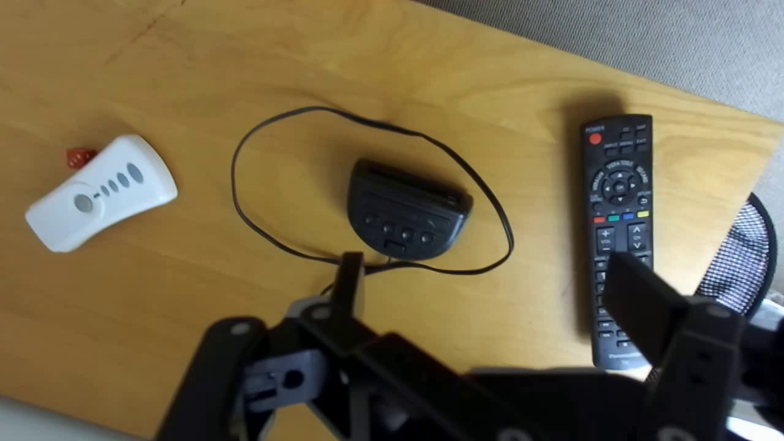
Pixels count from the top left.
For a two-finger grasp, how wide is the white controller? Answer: Approximately 5.1 cm.
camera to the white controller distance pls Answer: Approximately 36.9 cm.
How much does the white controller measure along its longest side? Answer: Approximately 13.2 cm.
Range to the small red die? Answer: Approximately 37.7 cm.
